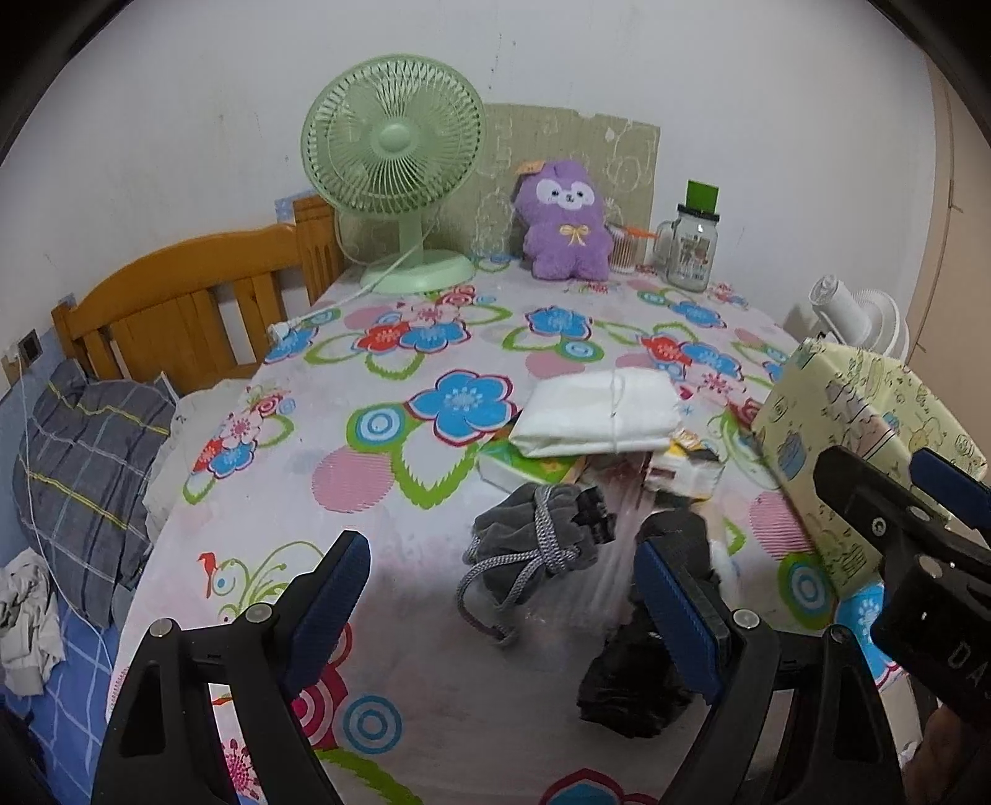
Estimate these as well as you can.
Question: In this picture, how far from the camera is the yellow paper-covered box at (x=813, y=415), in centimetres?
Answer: 19.0 centimetres.

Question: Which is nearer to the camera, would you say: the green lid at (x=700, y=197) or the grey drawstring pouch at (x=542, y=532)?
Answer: The nearer one is the grey drawstring pouch.

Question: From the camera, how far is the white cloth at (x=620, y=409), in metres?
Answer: Estimated at 0.197 metres.

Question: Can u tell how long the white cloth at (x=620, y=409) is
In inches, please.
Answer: I'd say 3.5 inches.

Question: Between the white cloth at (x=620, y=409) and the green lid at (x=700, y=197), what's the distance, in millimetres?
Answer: Estimated: 506 millimetres.

